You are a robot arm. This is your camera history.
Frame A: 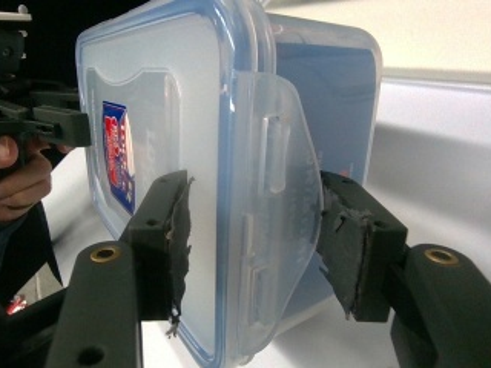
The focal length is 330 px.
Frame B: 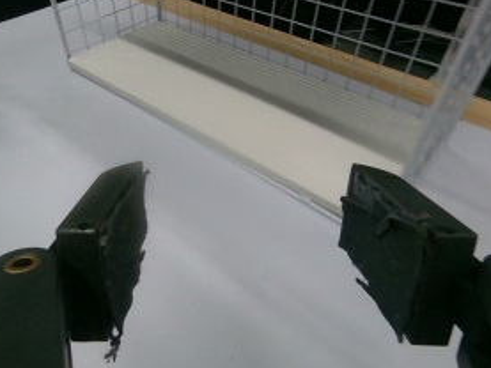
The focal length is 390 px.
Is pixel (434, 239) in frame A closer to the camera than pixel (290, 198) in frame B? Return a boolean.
True
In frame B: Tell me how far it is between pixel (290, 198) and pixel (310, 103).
0.13 metres.
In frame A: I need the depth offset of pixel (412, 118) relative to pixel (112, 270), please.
0.15 metres.
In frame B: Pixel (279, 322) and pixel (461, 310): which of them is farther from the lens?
Pixel (279, 322).
